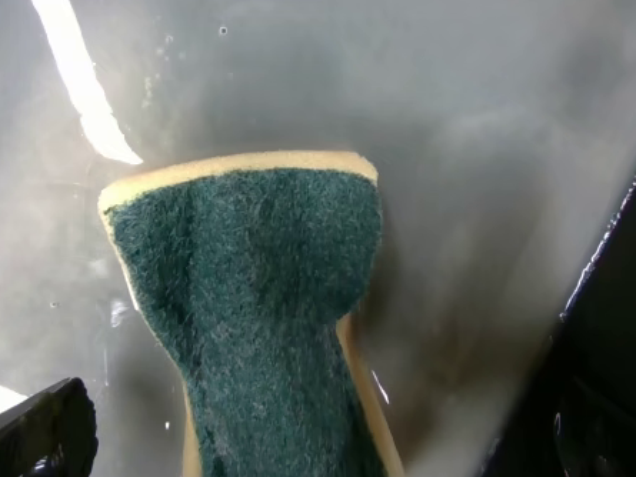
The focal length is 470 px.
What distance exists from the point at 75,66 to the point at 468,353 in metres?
0.118

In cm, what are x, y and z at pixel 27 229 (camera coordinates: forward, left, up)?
(10.5, 6.5, 0.2)

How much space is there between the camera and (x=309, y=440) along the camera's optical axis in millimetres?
91

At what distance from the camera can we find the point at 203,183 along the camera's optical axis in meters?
0.088

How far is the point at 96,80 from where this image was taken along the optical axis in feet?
0.336

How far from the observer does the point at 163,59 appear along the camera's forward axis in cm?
10.4

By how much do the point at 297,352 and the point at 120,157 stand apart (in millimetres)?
59

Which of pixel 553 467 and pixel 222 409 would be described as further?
pixel 553 467

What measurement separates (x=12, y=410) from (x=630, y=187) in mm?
148

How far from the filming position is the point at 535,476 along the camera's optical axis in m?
0.115

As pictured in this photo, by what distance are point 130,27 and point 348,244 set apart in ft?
0.222

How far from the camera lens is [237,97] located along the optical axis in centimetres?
10.7

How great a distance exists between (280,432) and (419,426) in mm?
51

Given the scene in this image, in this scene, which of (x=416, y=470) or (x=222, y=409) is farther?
(x=416, y=470)

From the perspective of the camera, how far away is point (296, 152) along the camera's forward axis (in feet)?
0.361

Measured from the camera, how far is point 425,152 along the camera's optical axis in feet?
0.375

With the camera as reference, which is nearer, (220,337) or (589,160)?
(220,337)

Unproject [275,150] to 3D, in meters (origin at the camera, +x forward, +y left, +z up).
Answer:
(0.110, 0.010, 0.021)

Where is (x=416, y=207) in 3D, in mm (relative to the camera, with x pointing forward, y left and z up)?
(116, -25, 8)

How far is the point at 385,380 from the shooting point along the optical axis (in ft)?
0.399

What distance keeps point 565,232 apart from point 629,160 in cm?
2.6
